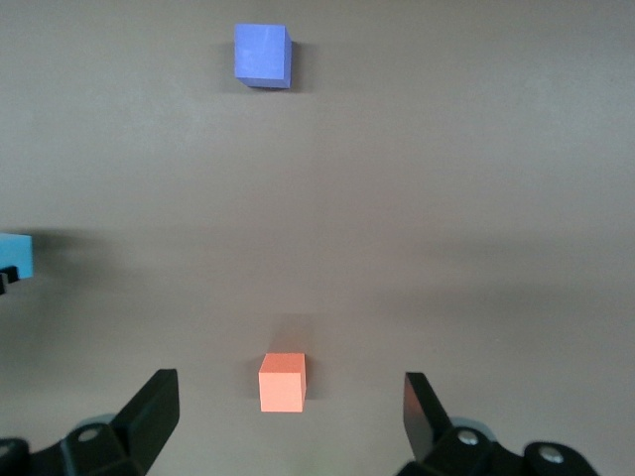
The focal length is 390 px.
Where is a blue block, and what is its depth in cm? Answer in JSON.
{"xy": [16, 256], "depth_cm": 53.1}
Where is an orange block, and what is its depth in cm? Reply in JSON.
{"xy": [283, 381], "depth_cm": 54.6}
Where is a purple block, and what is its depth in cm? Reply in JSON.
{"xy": [264, 54], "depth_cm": 45.3}
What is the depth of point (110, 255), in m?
0.576
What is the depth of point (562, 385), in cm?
58.7
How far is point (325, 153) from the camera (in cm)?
53.2
